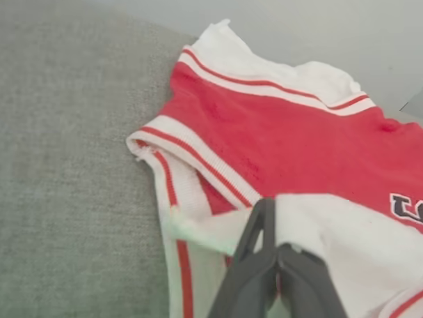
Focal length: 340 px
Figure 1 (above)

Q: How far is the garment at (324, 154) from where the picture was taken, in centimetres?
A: I'd estimate 20.7 cm.
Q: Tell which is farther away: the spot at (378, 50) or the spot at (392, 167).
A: That's the spot at (378, 50).
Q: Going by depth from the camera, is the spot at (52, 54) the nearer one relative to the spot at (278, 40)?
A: yep
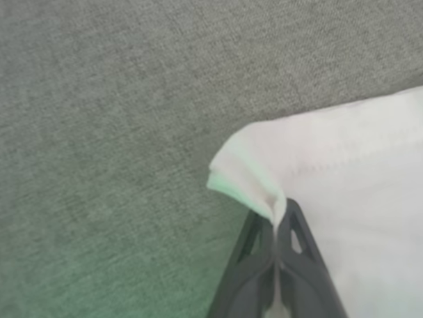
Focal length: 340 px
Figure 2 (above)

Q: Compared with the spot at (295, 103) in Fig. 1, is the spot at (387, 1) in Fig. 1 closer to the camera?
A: nope
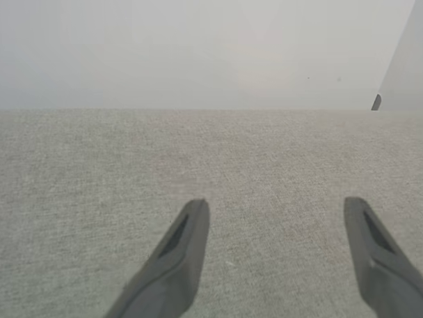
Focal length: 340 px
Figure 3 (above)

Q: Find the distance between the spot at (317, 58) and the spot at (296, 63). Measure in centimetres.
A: 4.0 cm
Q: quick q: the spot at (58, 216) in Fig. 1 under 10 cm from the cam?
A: nope
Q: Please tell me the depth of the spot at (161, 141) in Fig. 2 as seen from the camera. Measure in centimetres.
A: The camera is 11.2 cm from the spot at (161, 141) in Fig. 2.
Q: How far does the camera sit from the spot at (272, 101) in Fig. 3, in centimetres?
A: 59.0 cm or so.
